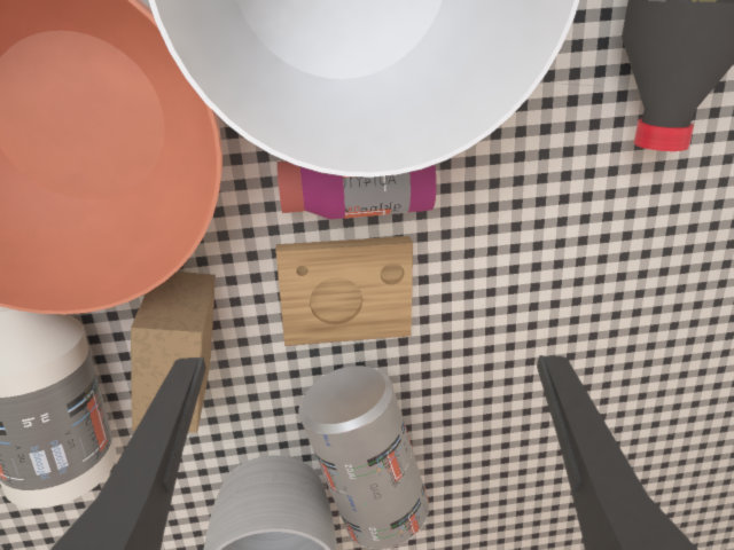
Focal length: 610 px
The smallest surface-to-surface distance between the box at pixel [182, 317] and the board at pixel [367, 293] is 1.6 in.
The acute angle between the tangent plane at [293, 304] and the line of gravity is 90°.
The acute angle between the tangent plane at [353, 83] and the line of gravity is 19°.
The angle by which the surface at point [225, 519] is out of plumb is 1°.
